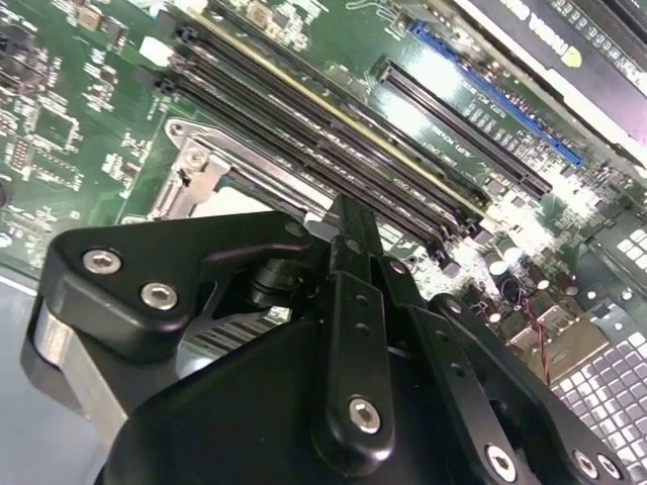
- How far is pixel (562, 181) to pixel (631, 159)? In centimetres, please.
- About 8.4 cm.
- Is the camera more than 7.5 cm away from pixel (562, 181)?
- Yes.
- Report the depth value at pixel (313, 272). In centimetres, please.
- Its depth is about 11.7 cm.
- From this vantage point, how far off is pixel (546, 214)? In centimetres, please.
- That's 19.0 cm.
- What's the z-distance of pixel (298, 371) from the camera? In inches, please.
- Around 3.0 in.
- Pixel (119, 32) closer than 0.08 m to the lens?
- No.
